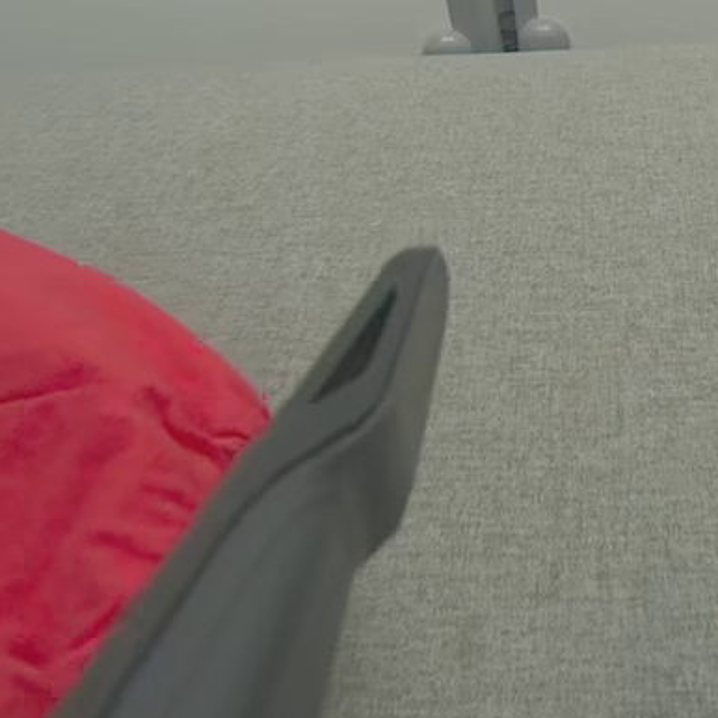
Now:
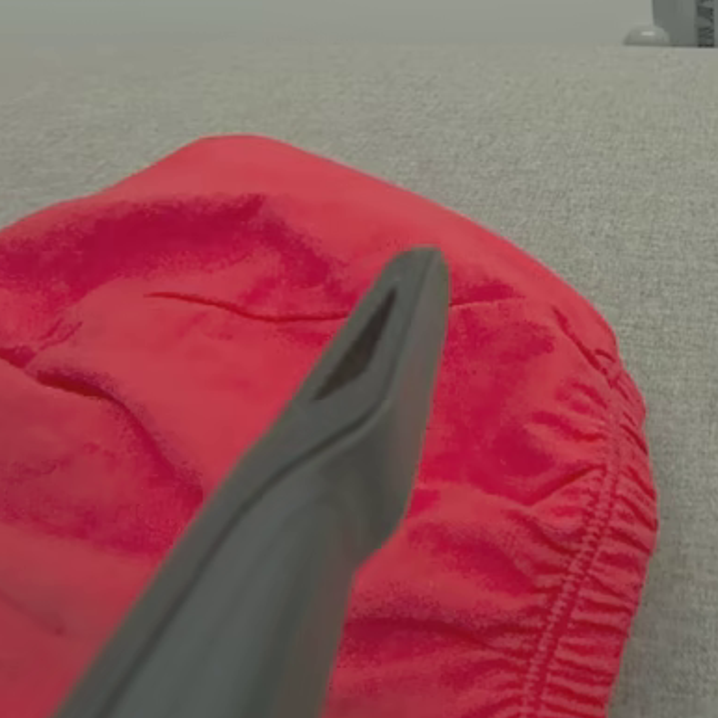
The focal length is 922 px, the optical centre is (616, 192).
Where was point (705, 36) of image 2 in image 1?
[509, 39]
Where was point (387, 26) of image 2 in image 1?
[163, 50]
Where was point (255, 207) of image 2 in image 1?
out of view
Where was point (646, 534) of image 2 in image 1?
hidden
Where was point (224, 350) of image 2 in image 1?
out of view
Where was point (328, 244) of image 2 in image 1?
out of view
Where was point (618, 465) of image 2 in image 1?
hidden
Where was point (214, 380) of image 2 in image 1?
out of view
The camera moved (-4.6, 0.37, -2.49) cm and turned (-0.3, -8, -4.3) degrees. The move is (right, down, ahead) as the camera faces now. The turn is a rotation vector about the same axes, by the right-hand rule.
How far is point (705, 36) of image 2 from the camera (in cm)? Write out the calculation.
In image 1: (509, 39)
Lens distortion: small
Corrected for the turn = (509, 39) rotated by (0.3, 8, 4.3) degrees = (650, 32)
Shift in x = 650 - 705 = -55 px
Pixels from centre = 650 - 616 = 34 px
Depth = (focal length * move right - pixels from centre * move ahead) / shift = (922 * (-4.6) - 34 * (-2.49)) / (-55) = (-4241.2 - (-84.66)) / (-55) = -4156.54 / (-55) = 75.6 cm
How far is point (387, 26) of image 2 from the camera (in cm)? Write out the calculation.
In image 1: (163, 50)
Lens distortion: small
Corrected for the turn = (163, 50) rotated by (0.3, 8, 4.3) degrees = (324, 26)
Shift in x = 324 - 387 = -63 px
Pixels from centre = 324 - 616 = -292 px
Depth = (focal length * move right - pixels from centre * move ahead) / shift = (922 * (-4.6) - (-292) * (-2.49)) / (-63) = (-4241.2 - 727.08) / (-63) = -4968.28 / (-63) = 78.9 cm
